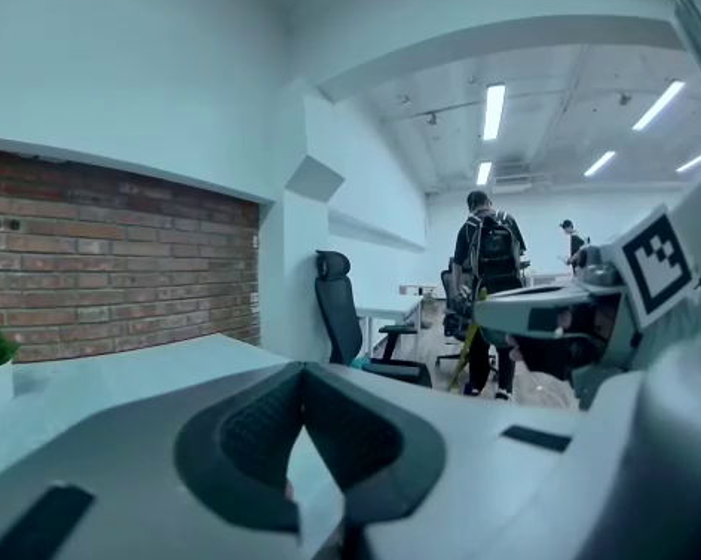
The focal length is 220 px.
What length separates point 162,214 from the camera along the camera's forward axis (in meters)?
0.65

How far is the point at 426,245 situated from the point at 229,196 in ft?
15.69

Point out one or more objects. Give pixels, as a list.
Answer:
- backpack (492, 265)

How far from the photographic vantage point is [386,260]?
10.142 ft

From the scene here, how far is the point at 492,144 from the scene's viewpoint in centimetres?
340.0

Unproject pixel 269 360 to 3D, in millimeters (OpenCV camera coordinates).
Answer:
(-270, 284, 725)

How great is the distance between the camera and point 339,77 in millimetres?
964

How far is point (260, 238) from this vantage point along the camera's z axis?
110.8 centimetres

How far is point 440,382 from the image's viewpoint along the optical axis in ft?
6.41

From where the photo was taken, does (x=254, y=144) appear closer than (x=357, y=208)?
Yes

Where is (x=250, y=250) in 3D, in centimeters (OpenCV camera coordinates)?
(-51.6, -14.9, 106.9)

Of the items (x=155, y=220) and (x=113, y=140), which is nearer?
(x=113, y=140)

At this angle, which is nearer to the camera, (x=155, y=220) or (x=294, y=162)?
(x=155, y=220)

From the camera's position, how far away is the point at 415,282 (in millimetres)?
4729

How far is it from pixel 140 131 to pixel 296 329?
42.94 inches

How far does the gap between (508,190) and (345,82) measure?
553.1 centimetres

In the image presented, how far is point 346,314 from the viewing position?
1.26 meters

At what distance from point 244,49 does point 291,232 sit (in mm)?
1078
